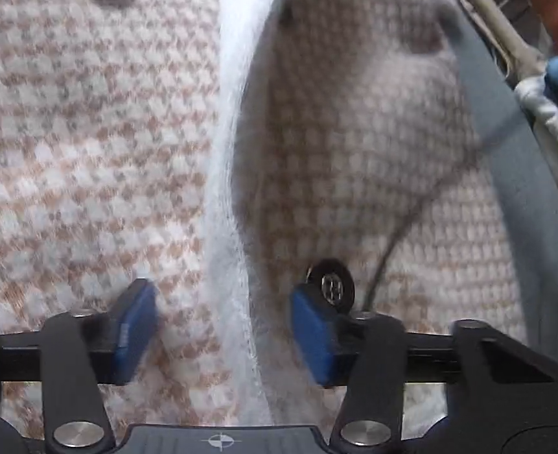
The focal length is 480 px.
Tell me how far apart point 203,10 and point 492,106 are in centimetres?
35.7

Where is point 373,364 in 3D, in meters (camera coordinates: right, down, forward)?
(0.018, 0.025, 0.085)

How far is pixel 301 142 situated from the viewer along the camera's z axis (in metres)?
0.239

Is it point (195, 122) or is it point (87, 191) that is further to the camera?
point (195, 122)

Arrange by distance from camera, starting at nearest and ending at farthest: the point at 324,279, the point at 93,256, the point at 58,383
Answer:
1. the point at 58,383
2. the point at 93,256
3. the point at 324,279

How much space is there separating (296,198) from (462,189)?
159 millimetres

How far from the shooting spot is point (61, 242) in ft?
0.486

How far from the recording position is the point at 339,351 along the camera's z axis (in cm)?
9.4

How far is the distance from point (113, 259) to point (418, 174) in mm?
203

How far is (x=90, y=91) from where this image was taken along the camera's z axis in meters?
0.181

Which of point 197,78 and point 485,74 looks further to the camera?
point 485,74

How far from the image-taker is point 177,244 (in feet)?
0.582

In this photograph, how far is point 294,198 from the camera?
22.0 cm

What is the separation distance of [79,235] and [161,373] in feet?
0.177

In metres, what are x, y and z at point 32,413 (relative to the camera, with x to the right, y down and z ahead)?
(-0.069, 0.056, 0.121)

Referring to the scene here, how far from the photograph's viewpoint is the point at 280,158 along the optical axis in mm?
226

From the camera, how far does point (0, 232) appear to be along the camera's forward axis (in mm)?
136
